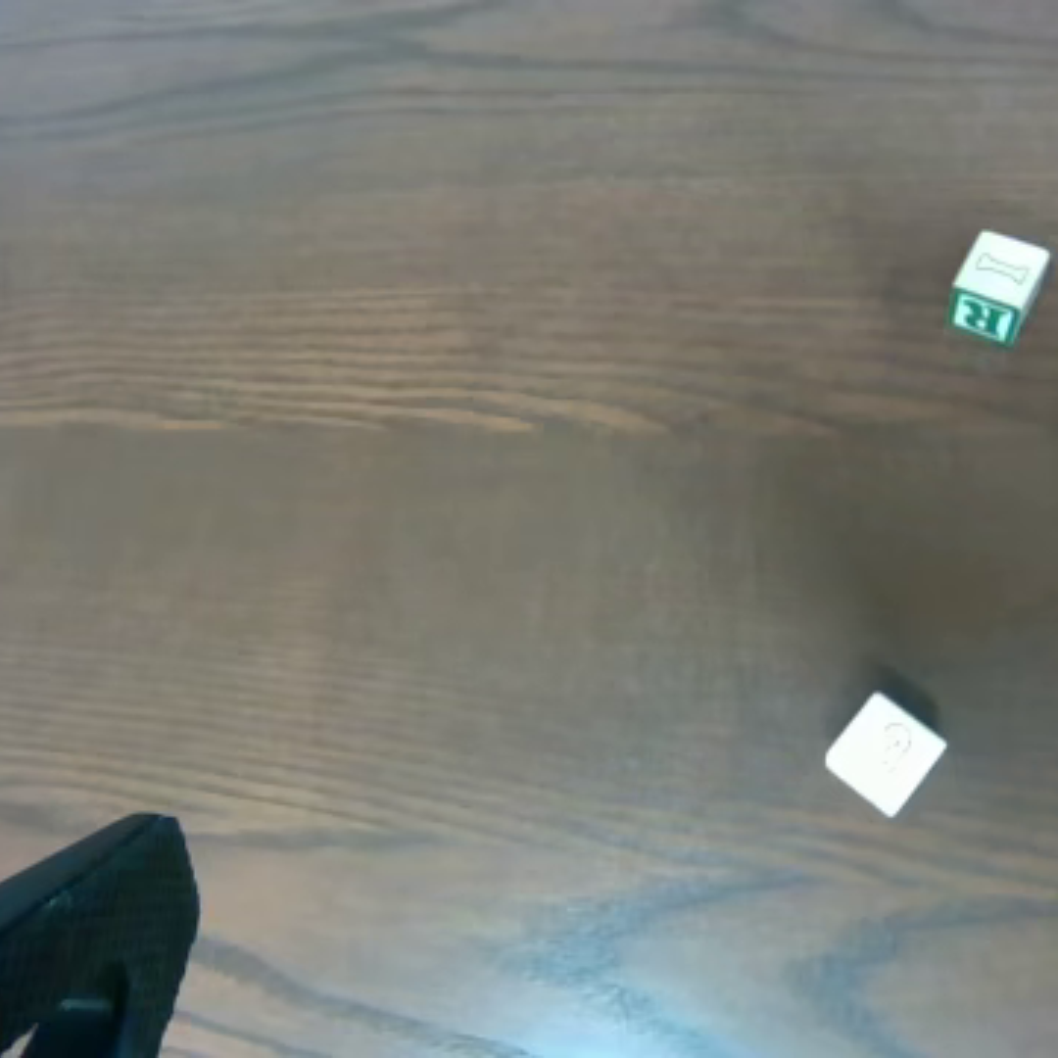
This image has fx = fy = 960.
[request] What width must the gripper clear to close on the cube at column 1003, row 274?
[reply] ~30 mm
